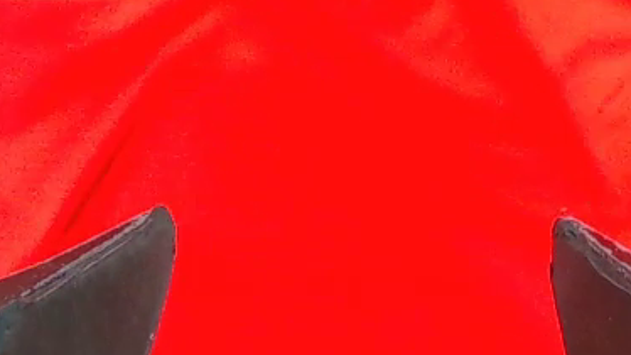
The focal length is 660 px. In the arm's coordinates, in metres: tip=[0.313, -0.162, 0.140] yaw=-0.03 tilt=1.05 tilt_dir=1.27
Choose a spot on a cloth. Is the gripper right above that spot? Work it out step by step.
Cloth: pixel (375, 7)
Spot straight below the gripper: (238, 225)
Gap right in the image ≈ 0.055 m
Gap up in the image ≈ 0.095 m
Image right, in the arm's axes = (cos(yaw), sin(yaw)) = (cos(-0.03), sin(-0.03)) = (1.000, -0.030)
Image up, in the arm's axes = (-sin(yaw), cos(yaw)) = (0.030, 1.000)
Move = gap right × image right + gap up × image up = 0.055 × (1.000, -0.030) + 0.095 × (0.030, 1.000) = (0.058, 0.093) m
Target = tip + move = (0.313, -0.162) + (0.058, 0.093) = (0.371, -0.069) m
Distance to move = √(0.058² + 0.093²) = 0.110 m
Lined up (within 0.02 m)? 0.110 ≥ 0.02, so no
